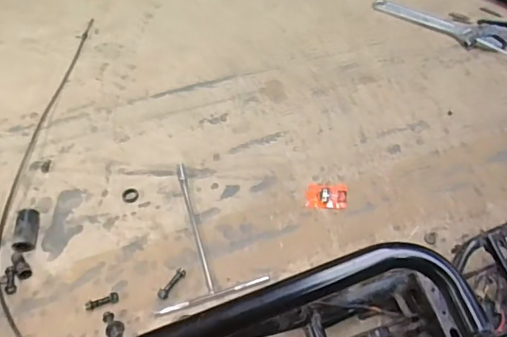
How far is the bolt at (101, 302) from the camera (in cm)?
75.1
